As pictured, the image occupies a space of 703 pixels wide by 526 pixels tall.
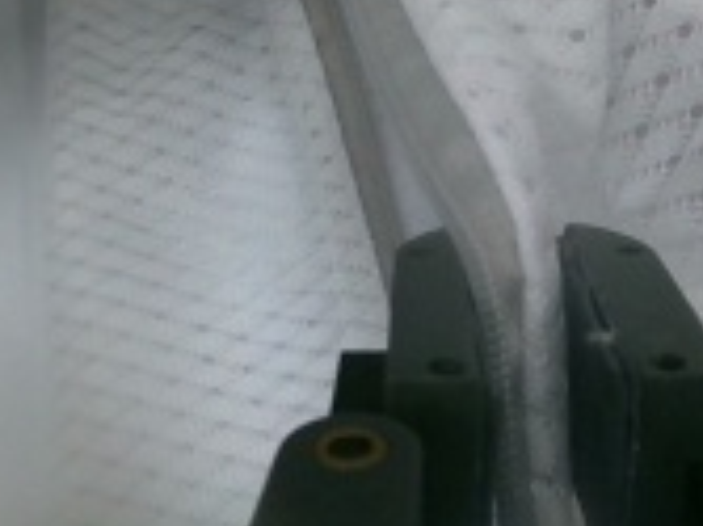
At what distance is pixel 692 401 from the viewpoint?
0.073m

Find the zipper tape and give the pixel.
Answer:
(389, 98)

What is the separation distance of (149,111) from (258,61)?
0.085 ft

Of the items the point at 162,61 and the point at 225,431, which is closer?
the point at 225,431

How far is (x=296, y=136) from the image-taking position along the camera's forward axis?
0.177 metres

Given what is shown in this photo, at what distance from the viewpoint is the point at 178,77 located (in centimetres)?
19.3

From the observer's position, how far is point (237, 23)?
191mm

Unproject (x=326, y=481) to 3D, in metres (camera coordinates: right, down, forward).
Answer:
(-0.002, 0.015, 0.064)

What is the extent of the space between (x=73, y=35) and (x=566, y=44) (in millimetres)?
112

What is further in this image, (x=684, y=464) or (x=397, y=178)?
(x=397, y=178)

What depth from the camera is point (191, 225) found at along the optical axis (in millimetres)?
181

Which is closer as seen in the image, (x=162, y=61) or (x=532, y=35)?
(x=532, y=35)

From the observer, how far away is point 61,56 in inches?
8.06

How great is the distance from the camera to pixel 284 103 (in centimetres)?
18.0

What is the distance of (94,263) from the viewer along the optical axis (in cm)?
18.5

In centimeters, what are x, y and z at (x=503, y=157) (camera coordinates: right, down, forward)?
(1.8, -1.3, 10.8)

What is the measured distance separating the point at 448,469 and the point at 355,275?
3.54 inches

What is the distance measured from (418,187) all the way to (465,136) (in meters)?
0.018
